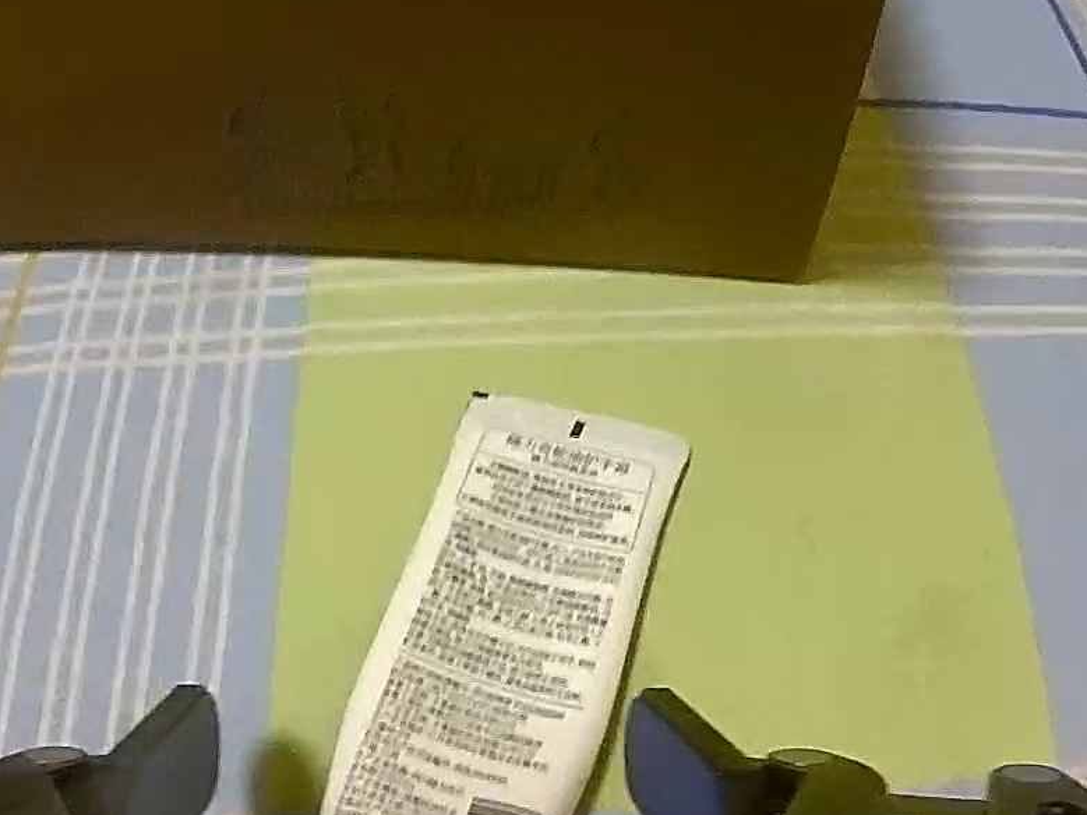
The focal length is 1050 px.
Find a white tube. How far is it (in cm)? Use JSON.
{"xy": [494, 709], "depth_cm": 17.4}
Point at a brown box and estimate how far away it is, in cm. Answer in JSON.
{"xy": [215, 53], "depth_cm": 18.7}
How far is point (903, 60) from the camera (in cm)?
25.7
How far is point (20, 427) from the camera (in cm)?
22.7
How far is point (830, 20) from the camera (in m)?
0.158
